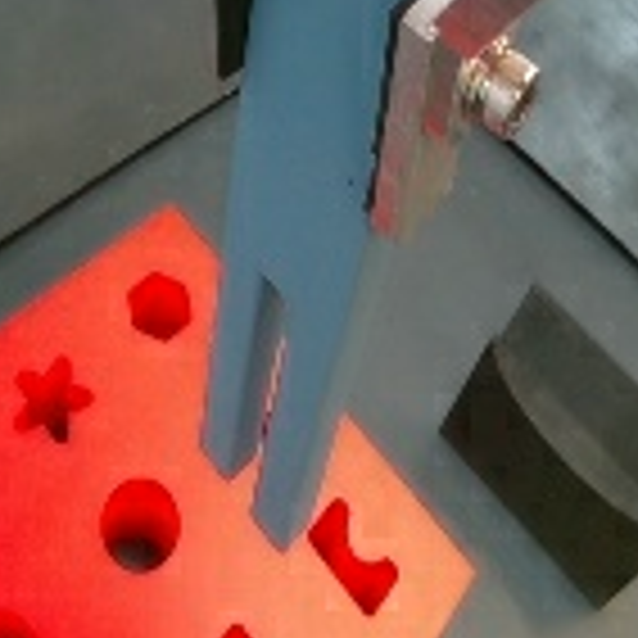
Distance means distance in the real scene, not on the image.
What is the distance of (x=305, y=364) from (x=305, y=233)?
0.094ft

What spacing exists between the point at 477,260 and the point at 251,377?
1.203 ft

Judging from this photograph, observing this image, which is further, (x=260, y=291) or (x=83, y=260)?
(x=83, y=260)

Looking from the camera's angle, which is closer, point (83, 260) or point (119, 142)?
point (83, 260)

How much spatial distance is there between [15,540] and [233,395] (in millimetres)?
156

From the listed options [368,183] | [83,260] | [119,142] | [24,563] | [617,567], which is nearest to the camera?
[368,183]

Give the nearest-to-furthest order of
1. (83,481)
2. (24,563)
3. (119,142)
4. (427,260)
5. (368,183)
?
(368,183) < (24,563) < (83,481) < (119,142) < (427,260)

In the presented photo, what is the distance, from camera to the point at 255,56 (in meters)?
0.146

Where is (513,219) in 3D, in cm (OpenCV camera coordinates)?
(15.3, -6.0, 56.8)

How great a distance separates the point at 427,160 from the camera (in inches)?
4.67

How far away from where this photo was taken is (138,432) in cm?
34.1

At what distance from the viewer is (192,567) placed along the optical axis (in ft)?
1.043

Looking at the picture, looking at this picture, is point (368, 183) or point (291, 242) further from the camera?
point (291, 242)

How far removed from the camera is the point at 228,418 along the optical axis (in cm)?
20.6

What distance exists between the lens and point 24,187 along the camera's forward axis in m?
0.431

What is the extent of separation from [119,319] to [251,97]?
237mm

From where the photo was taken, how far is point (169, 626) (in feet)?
0.996

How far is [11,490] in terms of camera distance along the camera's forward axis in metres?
0.311

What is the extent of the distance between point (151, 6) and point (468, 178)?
10.53 inches

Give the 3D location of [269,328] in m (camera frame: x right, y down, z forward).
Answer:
(-0.013, 0.002, 0.189)

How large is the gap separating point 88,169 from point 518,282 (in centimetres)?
31.5

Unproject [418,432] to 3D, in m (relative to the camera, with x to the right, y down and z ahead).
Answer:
(0.061, 0.052, 0.448)

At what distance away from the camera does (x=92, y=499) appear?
319mm
